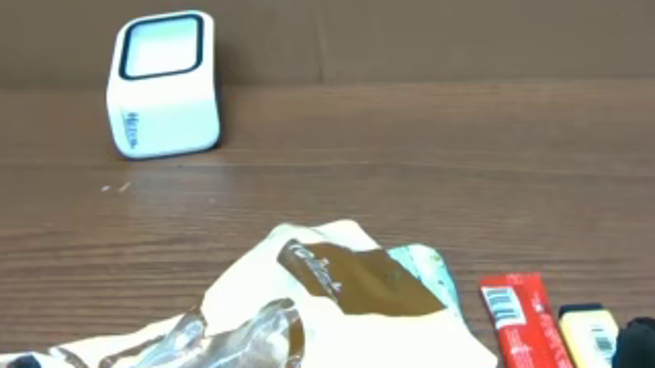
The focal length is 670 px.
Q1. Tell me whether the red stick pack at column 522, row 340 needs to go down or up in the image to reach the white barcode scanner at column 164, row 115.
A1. Up

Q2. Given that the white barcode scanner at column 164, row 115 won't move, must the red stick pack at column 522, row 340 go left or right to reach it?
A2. Left

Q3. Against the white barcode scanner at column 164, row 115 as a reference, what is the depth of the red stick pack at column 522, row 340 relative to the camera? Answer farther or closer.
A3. Closer

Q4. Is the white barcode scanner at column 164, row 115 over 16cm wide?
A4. No

